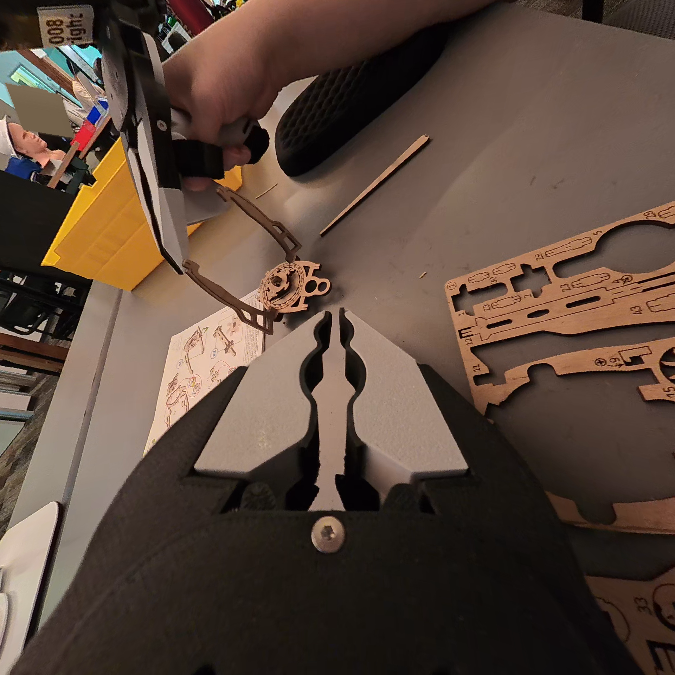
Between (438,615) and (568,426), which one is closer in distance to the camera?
(438,615)

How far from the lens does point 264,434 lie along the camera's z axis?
7.3 cm

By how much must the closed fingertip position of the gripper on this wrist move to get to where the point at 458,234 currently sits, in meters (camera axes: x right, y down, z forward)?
(0.071, -0.046, 0.012)

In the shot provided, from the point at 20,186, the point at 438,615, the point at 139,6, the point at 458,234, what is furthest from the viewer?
the point at 20,186

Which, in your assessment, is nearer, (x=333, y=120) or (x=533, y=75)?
(x=533, y=75)

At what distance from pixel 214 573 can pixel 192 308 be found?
31.5 centimetres

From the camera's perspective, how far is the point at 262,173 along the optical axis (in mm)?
351

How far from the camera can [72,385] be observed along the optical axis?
44.5cm

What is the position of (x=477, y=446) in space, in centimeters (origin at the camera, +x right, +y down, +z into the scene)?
(3.4, 2.7, 6.9)

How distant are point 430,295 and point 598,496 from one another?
0.11 meters

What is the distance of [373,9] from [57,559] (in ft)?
1.83

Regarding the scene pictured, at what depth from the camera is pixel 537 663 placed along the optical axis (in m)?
0.04

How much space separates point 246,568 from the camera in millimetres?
46

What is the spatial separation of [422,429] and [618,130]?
181 millimetres

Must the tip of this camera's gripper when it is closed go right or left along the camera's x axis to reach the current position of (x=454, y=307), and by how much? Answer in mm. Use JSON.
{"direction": "right", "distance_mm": 62}

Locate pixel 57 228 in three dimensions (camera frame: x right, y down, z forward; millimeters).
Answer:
(-791, -307, 799)

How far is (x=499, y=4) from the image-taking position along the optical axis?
0.22 m

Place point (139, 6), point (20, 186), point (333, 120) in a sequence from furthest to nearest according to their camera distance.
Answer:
point (20, 186)
point (333, 120)
point (139, 6)

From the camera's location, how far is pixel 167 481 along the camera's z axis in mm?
62

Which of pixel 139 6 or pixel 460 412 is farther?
pixel 139 6

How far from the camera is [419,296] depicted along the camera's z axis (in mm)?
164

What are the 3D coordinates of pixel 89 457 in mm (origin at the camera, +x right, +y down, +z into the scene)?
(-278, 135, 317)

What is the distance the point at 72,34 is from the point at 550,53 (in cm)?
30.6

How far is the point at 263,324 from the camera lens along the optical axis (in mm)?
232

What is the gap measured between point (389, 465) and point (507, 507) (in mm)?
24

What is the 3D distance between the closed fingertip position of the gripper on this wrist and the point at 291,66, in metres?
0.23

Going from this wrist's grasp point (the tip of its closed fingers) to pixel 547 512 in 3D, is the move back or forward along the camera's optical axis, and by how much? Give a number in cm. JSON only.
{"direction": "back", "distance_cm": 9.6}
